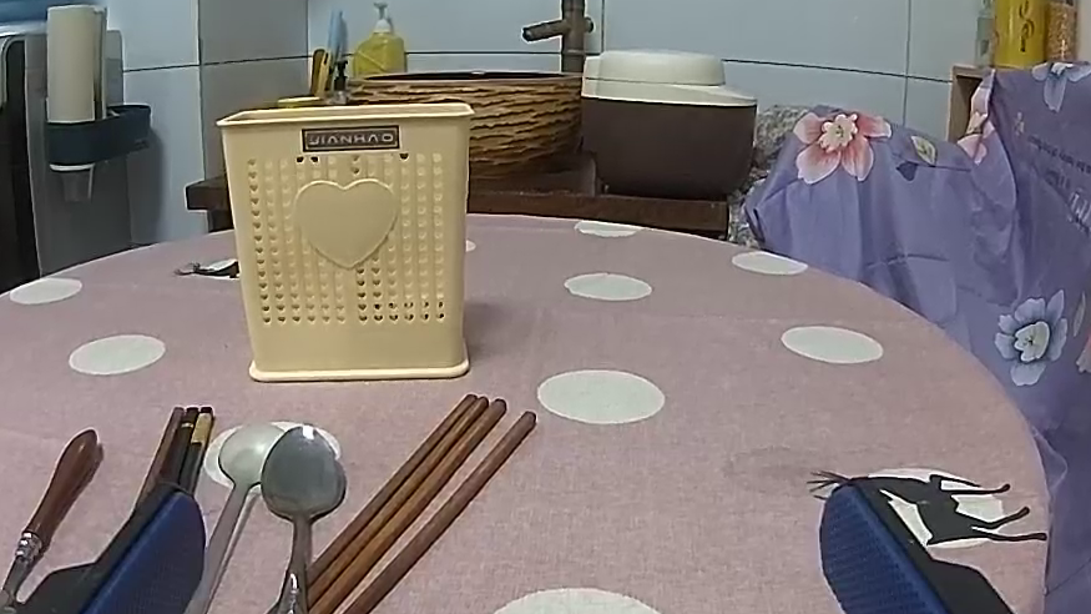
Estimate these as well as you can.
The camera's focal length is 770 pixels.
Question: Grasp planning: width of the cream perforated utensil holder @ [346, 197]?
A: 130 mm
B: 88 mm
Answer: A

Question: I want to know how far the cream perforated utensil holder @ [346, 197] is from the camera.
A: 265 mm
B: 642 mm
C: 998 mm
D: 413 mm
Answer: D

